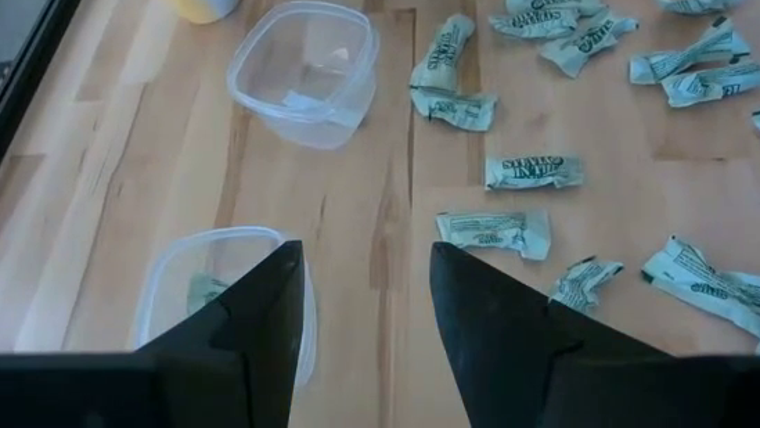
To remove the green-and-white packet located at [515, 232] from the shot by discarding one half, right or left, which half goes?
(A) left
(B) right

B

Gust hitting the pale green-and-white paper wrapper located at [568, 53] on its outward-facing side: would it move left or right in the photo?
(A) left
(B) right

A

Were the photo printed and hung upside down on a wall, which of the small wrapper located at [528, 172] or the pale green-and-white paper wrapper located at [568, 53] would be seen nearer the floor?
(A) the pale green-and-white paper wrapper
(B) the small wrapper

A

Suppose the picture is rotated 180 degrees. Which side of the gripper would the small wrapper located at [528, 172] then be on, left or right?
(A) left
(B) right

A

